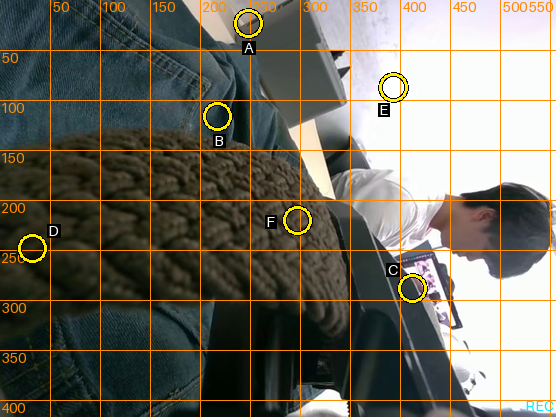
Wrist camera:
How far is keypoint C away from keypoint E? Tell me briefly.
Somewhere around 93.9 cm.
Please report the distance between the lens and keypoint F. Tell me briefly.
Approximately 6.0 cm.
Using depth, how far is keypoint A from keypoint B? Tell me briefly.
Straight line: 32.2 cm.
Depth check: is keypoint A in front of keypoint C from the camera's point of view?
no
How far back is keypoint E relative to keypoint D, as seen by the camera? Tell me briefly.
85.5 cm more distance.
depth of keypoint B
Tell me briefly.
Around 31.1 cm.
